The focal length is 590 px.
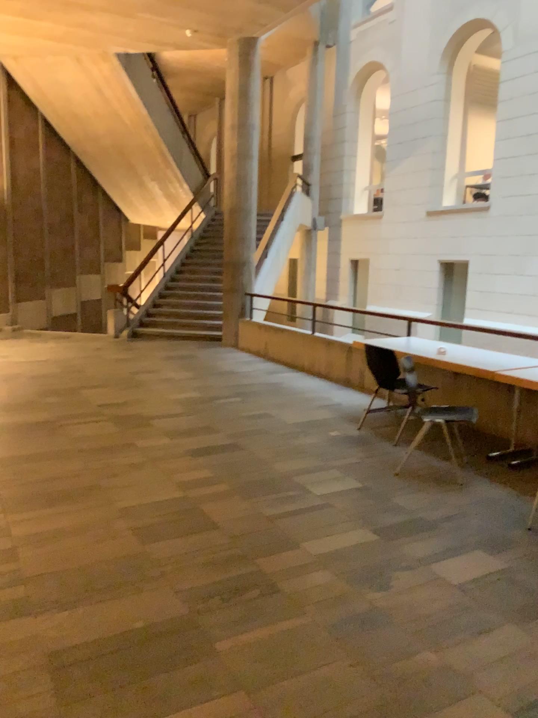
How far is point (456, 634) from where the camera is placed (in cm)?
247

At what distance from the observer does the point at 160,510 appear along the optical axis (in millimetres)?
3564

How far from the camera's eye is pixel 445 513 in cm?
364

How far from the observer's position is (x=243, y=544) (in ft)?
10.5

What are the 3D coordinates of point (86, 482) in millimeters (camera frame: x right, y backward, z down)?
(-1227, -3938, 840)

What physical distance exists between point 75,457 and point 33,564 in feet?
4.98

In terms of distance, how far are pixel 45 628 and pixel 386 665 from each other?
1.39 m

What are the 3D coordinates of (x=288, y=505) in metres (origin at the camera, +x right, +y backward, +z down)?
(0.12, -3.71, 0.93)

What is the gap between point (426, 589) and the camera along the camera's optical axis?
2.80 meters

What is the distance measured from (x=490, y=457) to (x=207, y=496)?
7.61 feet

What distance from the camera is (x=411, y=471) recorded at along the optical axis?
433cm

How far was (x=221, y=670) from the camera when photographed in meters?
2.22

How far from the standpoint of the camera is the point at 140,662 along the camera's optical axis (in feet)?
7.38

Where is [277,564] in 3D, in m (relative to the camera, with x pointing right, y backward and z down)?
(0.04, -2.99, 1.05)

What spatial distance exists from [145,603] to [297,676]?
31.1 inches

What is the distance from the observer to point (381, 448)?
4.82 metres
